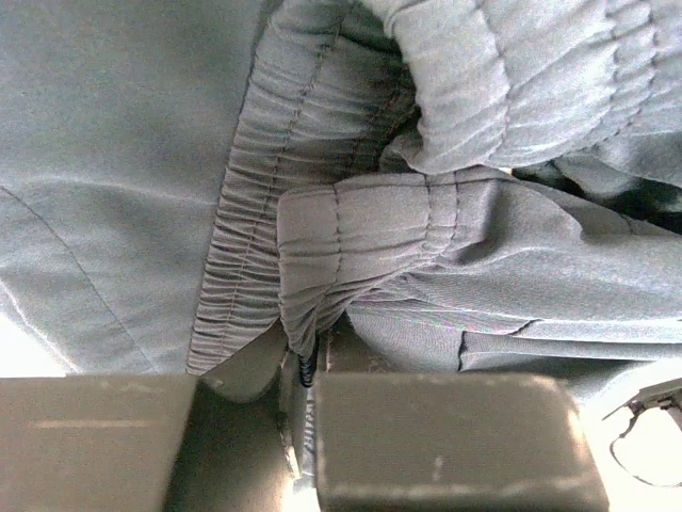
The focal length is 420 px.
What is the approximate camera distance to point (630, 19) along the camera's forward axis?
70 millimetres

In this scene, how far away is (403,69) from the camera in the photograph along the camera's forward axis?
81 millimetres

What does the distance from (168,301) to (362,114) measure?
3.25 inches

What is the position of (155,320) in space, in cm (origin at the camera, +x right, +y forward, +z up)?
(-5.8, 13.5, -2.0)

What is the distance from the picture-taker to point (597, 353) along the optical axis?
0.138m

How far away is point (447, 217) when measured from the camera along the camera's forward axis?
9.0cm

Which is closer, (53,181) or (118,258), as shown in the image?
(53,181)

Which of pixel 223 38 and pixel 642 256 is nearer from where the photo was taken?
pixel 223 38

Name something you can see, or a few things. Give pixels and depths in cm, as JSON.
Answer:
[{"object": "gathered elastic waistband", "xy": [320, 117], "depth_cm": 8.5}]

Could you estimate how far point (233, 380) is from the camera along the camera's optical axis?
0.077 m

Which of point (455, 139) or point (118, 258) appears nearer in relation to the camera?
point (455, 139)

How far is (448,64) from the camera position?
0.067m

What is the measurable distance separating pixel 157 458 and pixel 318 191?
60mm

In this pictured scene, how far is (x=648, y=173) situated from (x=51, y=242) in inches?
5.58

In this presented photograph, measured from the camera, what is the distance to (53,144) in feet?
0.272

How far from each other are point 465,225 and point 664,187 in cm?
5.5

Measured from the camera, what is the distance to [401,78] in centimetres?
8.3

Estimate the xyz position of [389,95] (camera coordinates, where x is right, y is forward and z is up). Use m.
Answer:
(0.012, 0.085, 0.034)
